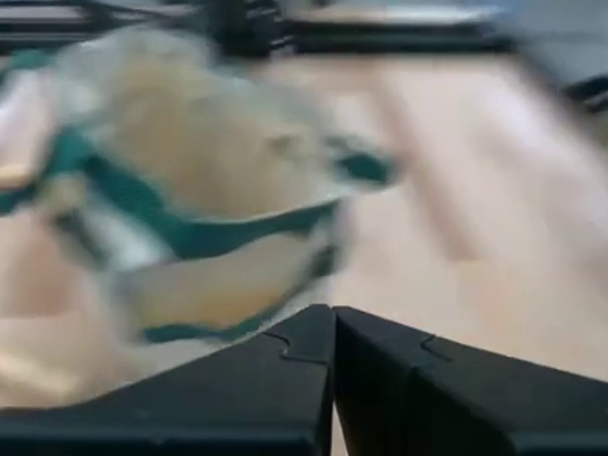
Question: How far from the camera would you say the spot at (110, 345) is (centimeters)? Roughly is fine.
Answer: About 30 centimeters

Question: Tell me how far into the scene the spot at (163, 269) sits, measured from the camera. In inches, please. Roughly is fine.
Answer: About 7 inches

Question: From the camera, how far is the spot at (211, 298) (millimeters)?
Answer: About 198 millimeters

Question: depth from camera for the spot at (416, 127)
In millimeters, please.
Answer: About 529 millimeters

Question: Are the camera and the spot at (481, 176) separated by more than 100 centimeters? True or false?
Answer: False

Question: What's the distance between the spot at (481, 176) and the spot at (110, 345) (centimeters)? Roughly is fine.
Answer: About 35 centimeters

